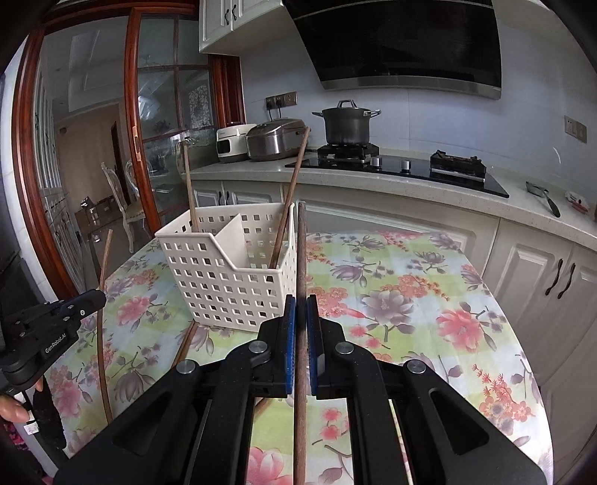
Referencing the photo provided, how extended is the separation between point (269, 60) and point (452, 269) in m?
1.606

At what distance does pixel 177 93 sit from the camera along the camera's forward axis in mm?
1139

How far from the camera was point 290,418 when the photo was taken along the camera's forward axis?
0.590ft

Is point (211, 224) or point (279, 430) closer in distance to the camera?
point (279, 430)

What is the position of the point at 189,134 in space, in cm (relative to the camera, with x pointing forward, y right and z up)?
(134.5, -77.8, 79.0)

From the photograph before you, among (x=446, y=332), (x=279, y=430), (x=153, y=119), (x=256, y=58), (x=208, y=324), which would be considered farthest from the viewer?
(x=256, y=58)

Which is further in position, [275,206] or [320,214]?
[320,214]

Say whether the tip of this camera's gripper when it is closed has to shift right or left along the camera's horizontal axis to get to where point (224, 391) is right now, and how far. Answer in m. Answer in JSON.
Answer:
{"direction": "left", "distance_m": 0.023}

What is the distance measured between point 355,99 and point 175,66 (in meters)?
1.222

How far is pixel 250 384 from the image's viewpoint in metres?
0.061

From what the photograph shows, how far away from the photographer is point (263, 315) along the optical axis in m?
0.262

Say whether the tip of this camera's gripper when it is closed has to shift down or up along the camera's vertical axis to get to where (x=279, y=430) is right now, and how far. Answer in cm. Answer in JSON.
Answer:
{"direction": "down", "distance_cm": 14.0}

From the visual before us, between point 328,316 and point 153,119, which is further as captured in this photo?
point 153,119

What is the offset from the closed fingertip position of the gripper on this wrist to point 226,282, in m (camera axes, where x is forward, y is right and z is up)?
(0.113, -0.082, -0.003)

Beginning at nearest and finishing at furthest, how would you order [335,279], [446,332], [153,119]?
[446,332], [335,279], [153,119]

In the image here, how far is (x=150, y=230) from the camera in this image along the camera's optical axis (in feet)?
4.116

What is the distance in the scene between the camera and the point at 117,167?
3.870 metres

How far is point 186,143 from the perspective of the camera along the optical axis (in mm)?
1351

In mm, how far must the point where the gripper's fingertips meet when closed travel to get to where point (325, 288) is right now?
234

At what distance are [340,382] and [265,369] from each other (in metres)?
0.026

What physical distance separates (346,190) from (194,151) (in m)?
1.266

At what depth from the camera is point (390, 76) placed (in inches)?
30.90

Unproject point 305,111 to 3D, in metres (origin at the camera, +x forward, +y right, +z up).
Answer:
(1.234, 0.032, 0.821)

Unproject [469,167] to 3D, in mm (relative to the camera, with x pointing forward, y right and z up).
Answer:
(601, 582, 273)

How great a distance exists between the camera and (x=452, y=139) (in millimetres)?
844

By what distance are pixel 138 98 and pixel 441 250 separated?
1.667 m

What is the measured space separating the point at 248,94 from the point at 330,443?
1849mm
